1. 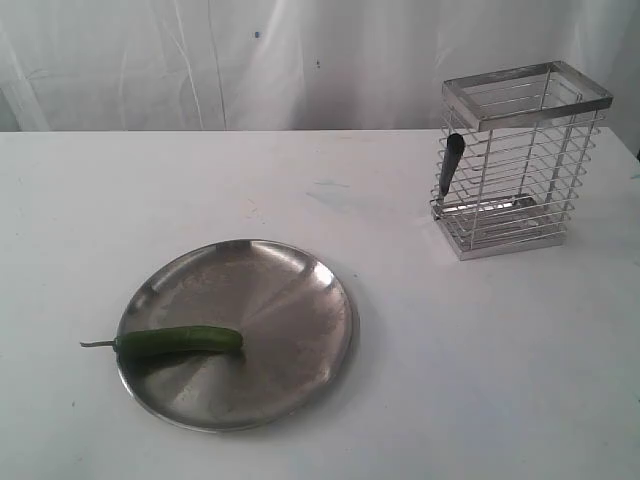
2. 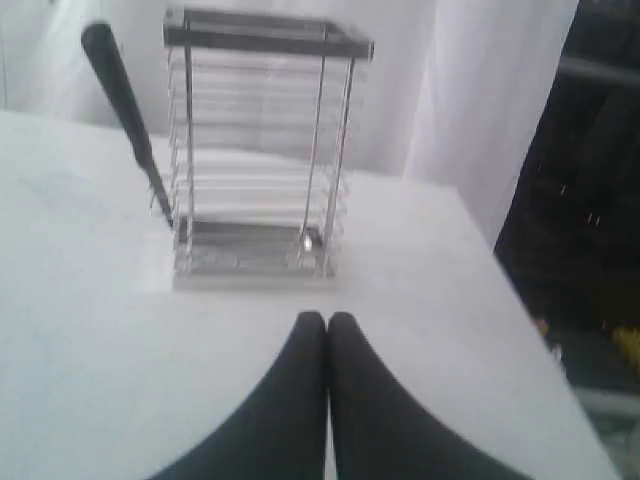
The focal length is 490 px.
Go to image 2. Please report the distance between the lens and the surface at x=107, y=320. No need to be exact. 380mm
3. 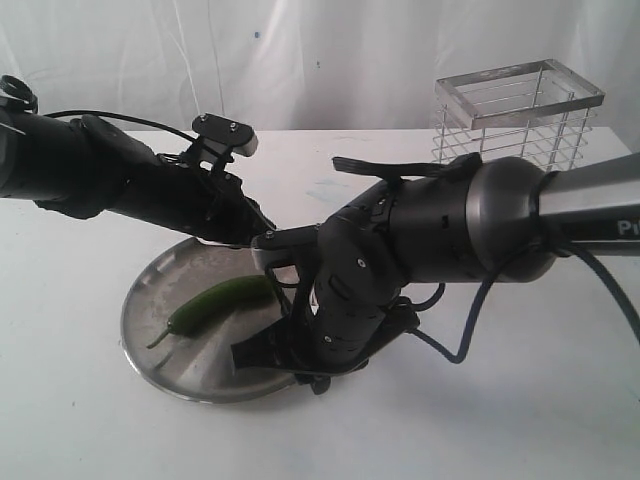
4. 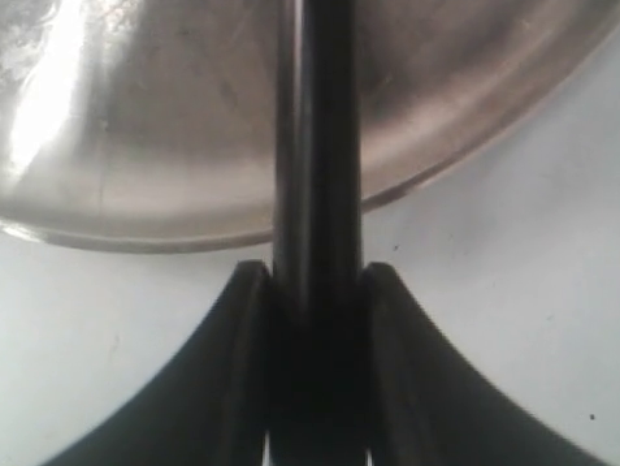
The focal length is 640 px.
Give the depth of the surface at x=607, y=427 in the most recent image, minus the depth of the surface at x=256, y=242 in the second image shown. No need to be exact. -362mm
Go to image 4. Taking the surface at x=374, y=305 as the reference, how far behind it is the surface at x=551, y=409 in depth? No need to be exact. 53mm
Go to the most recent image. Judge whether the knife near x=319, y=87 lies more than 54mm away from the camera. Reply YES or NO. YES
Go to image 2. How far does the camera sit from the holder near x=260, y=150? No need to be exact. 793mm
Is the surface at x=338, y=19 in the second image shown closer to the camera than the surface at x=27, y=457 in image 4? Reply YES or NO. NO
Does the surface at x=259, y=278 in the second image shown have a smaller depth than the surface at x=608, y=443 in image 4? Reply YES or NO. NO
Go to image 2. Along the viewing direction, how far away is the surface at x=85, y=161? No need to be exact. 608mm
